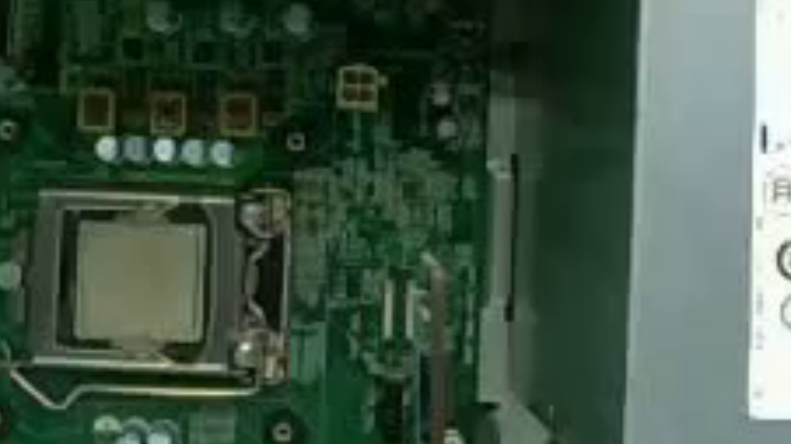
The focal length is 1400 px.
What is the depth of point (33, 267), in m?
0.354
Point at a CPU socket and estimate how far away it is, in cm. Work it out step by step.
Position in the image: (155, 281)
Opposite edges: (33, 281), (285, 287)
Size in the image = √((285 − 33)² + (287 − 281)²) = 252 px
True size ≈ 6.4 cm
Distance = focal length × true size ÷ size in the image = 1400 × 6.4 ÷ 252 = 35.6 cm
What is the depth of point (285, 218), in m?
0.357
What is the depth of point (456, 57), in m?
0.362
